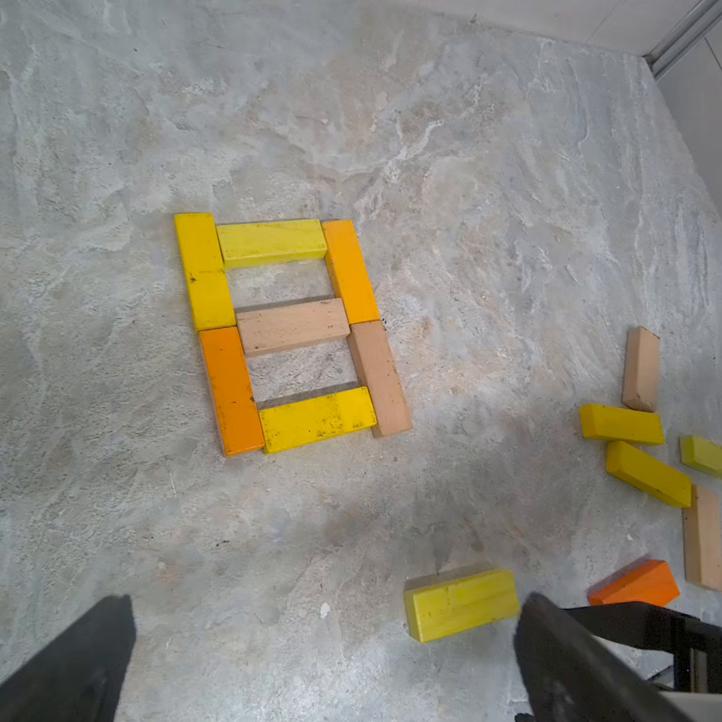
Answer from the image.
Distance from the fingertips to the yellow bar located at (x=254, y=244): 10.9 in.
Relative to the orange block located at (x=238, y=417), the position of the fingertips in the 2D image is lower.
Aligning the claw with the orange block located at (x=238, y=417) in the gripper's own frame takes 2.3 in left and 2.4 in down.
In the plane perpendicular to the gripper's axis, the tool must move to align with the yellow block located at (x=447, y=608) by 3.5 in right and 7.1 in down.
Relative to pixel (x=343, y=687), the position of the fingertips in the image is higher.
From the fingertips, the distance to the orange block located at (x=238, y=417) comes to 7.7 in.
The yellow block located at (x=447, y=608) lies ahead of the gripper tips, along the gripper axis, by 4.9 in.
